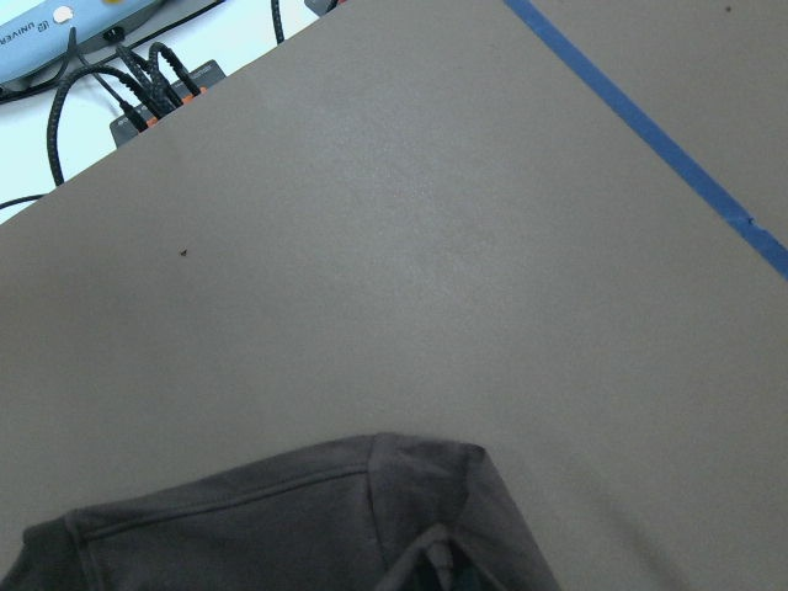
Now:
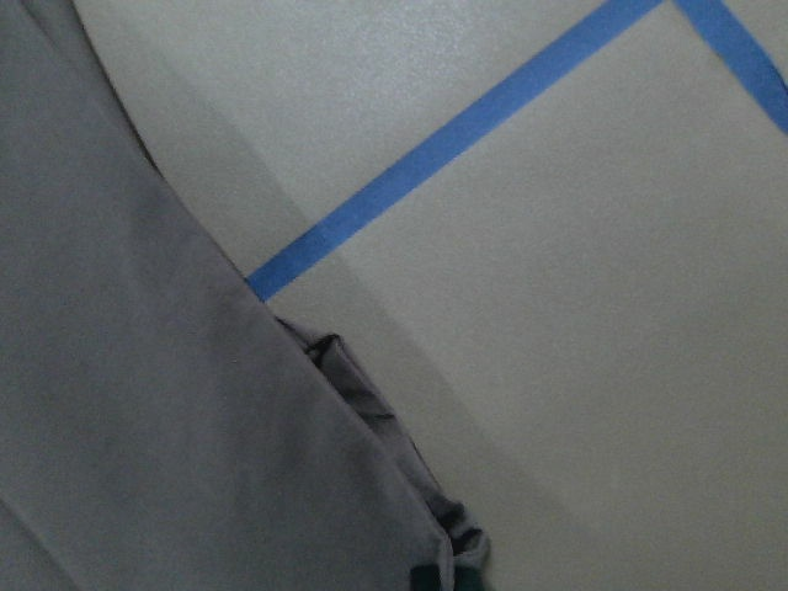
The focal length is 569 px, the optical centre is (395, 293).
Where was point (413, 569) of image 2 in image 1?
out of view
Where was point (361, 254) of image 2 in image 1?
out of view
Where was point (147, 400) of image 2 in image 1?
out of view
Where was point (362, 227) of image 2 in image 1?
out of view
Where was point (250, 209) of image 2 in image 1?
out of view
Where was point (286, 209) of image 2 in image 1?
out of view
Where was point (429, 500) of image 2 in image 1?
out of view
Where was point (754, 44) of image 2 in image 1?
out of view
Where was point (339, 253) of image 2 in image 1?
out of view
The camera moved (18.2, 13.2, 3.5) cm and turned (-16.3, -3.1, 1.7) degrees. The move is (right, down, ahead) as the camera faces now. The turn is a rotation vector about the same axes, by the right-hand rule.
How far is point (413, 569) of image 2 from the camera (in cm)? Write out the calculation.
Same point in image 1: out of view, so can't triangulate
Estimated depth ~ 16.3 cm
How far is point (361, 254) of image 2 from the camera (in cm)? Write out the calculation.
Same point in image 1: out of view, so can't triangulate
Estimated depth ~ 17.7 cm
